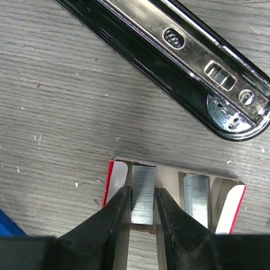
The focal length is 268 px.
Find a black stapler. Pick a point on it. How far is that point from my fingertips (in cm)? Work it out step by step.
Where the fingertips would meet: at (142, 193), depth: about 14.9 cm
Black stapler: at (170, 50), depth: about 10.6 cm
Forward = object depth - fingertip depth = 10.6 - 14.9 = -4.3 cm
Right of the fingertips: about 1.2 cm
Down from the fingertips: about -6.2 cm
Total distance = sqrt(forward^2 + right^2 + down^2) = sqrt((-4.3)^2 + 1.2^2 + (-6.2)^2) = 7.6 cm
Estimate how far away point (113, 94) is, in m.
0.139
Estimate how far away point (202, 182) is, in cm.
14.2
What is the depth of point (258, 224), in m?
0.153
